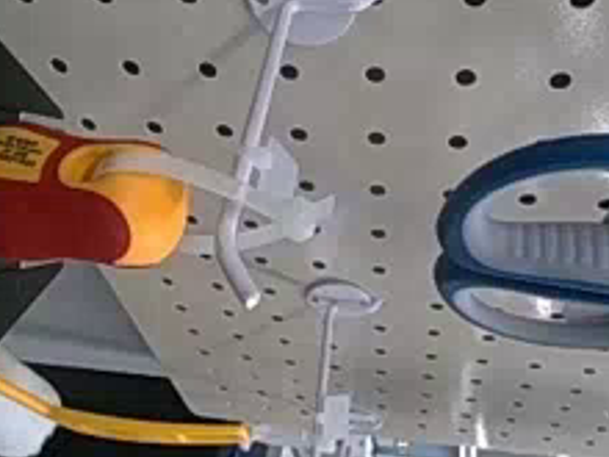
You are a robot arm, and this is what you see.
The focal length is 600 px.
Of the spot at pixel (541, 203) and the spot at pixel (491, 34), the one nearer the lens is the spot at pixel (491, 34).
The picture puts the spot at pixel (211, 23) at a depth of 19 centimetres.
Of the spot at pixel (231, 6) and the spot at pixel (358, 153), the camera is farther from the spot at pixel (358, 153).
In the depth comparison of the spot at pixel (568, 416) and the spot at pixel (358, 159), the closer one is the spot at pixel (358, 159).
The 3D distance between the spot at pixel (231, 6) and the spot at pixel (211, 23) comes to 1 centimetre.
